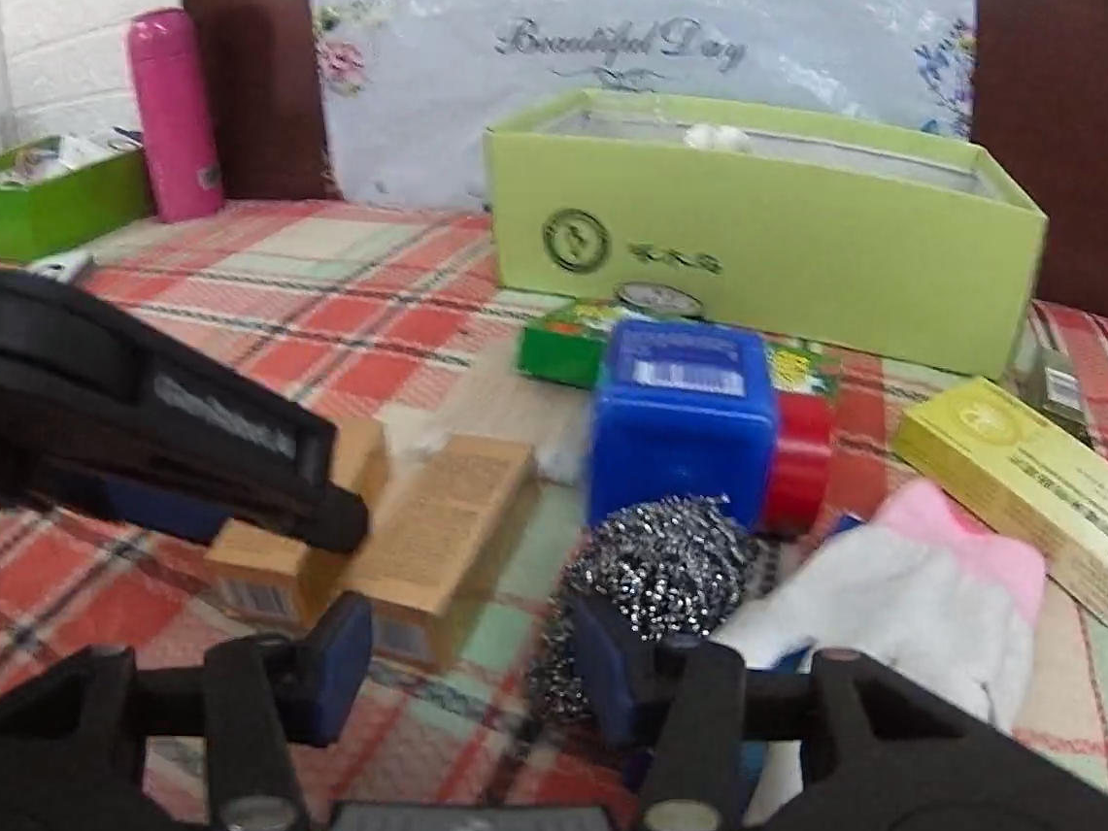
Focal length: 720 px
Question: How far away does the pink bottle sit from the point where this was shot? Use cm. Number only.
Answer: 49.9

Question: How far off is the brown box at (426, 568) from whoever took this picture? Use cm. Number only.
Answer: 18.8

Question: Ignore everything else; how wide is the brown box at (426, 568)? Use cm. Number only.
Answer: 3.7

